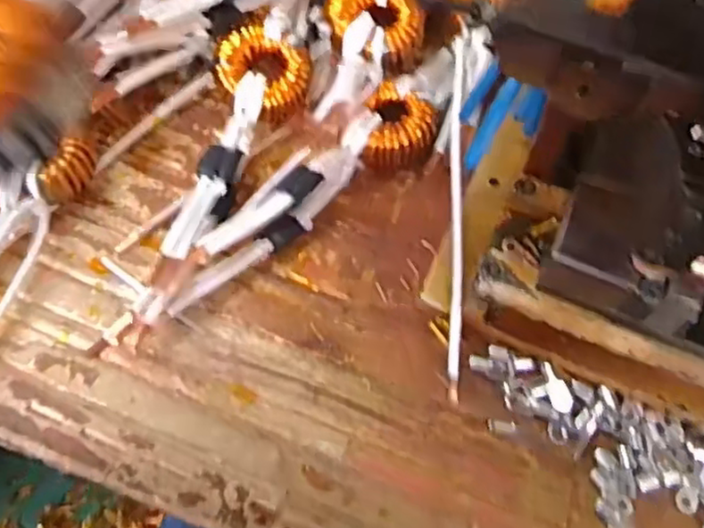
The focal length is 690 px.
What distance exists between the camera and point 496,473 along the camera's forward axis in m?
0.462

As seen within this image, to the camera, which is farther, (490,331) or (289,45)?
(289,45)

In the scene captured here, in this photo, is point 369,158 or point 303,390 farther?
point 369,158

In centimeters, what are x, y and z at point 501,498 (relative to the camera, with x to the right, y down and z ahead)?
(9.7, 15.2, 45.5)

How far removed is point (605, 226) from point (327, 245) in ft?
0.702

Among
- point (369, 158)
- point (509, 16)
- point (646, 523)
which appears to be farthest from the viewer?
point (369, 158)

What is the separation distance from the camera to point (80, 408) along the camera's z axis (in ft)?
1.541

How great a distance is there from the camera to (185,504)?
444 mm

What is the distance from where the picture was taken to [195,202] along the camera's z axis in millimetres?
499

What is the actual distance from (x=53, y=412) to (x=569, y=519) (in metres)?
0.346

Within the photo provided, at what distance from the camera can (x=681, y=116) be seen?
316 mm

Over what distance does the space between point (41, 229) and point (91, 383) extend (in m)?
0.124

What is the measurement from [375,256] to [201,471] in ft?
0.648

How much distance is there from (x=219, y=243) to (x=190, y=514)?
177mm

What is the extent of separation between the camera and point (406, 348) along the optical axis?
1.646ft

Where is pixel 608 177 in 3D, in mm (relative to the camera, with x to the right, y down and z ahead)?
(148, -50, 395)

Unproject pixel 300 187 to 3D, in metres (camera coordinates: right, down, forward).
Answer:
(-0.039, -0.057, 0.511)

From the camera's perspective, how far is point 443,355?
49.6cm

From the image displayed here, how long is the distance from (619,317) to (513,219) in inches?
3.88

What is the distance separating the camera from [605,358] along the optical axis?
0.486 m

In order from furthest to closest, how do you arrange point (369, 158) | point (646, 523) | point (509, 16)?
1. point (369, 158)
2. point (646, 523)
3. point (509, 16)

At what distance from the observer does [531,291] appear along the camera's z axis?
0.429 m

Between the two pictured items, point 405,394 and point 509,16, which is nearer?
point 509,16
